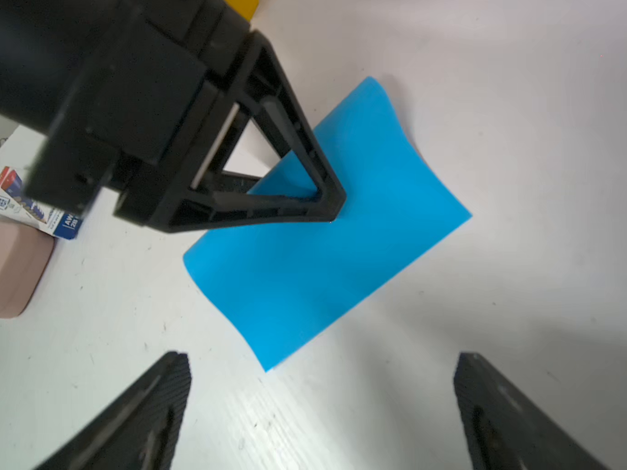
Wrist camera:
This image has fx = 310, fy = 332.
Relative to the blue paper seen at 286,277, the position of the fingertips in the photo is lower.
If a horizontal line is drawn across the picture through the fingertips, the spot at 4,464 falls below it.
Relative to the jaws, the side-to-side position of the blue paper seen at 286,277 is 0.015 m to the left.
